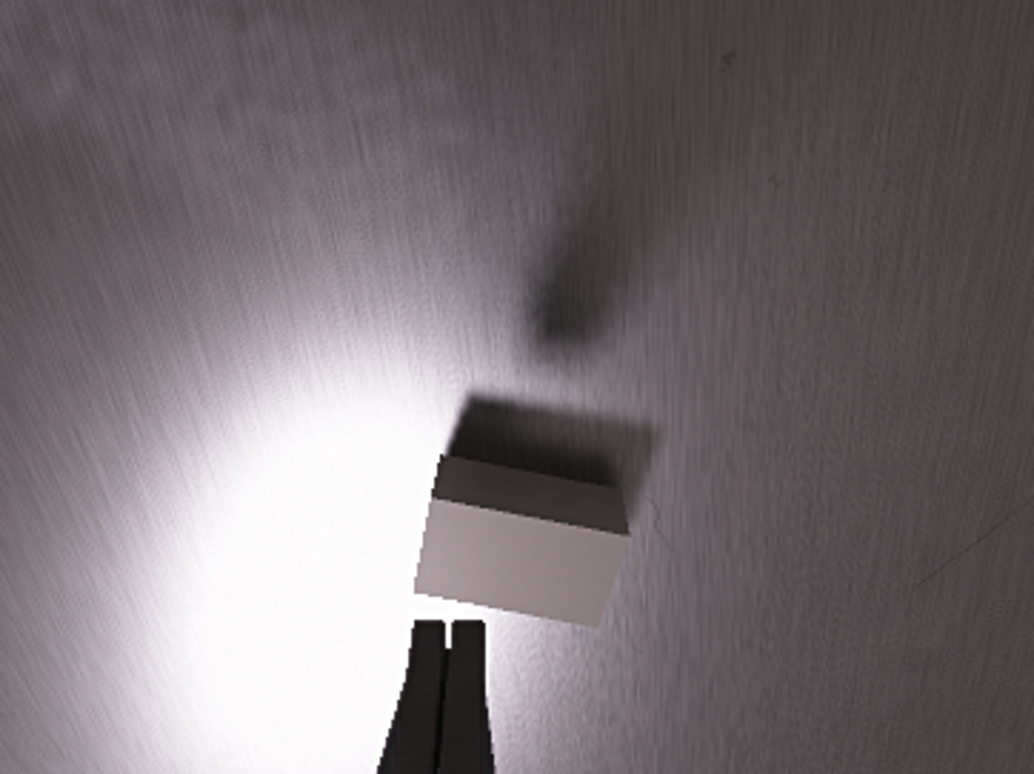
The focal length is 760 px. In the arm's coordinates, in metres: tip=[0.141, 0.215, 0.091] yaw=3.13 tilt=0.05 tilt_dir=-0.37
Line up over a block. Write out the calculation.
Block: pixel (521, 541)
Going straight down, the gripper lands at: (464, 552)
Offset right in the image ~ 0.013 m
Offset up in the image ~ 0.004 m
Image right, in the arm's axes = (cos(yaw), sin(yaw)) = (cos(3.13), sin(3.13)) = (-1.000, 0.012)
Image up, in the arm's axes = (-sin(yaw), cos(yaw)) = (-0.012, -1.000)
Move = offset right * image right + offset up * image up = 0.013 * (-1.000, 0.012) + 0.004 * (-0.012, -1.000) = (-0.013, -0.004) m
Goal = tip + move = (0.141, 0.215) + (-0.013, -0.004) = (0.128, 0.211) m
Distance to move = sqrt((-0.013)**2 + (-0.004)**2) = 0.014 m
Lined up already (within 0.02 m)? 0.014 < 0.02, so yes
